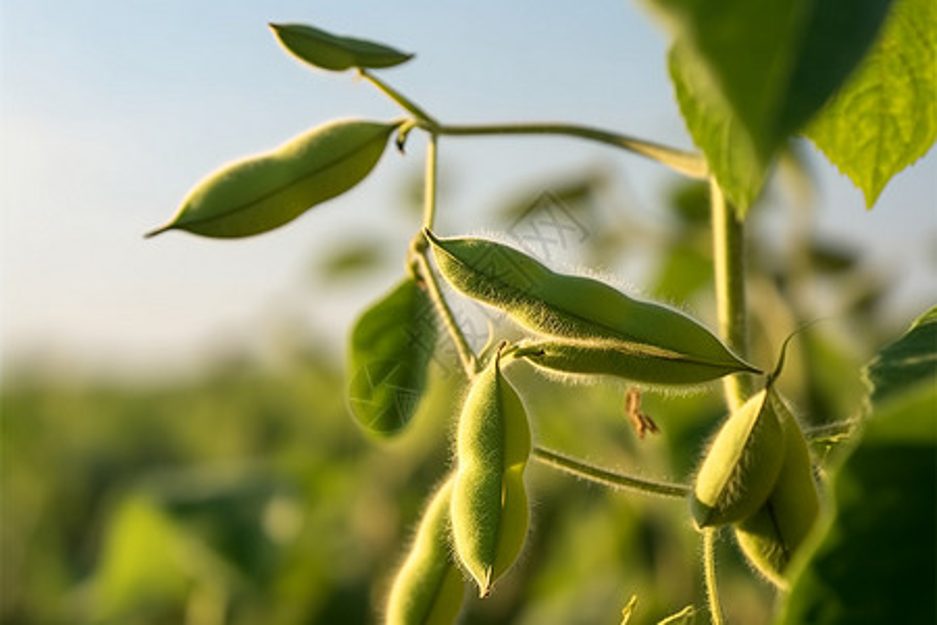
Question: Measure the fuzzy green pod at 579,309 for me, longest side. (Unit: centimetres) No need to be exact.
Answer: 5 cm

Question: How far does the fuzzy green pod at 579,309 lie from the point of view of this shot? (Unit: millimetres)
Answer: 304 mm

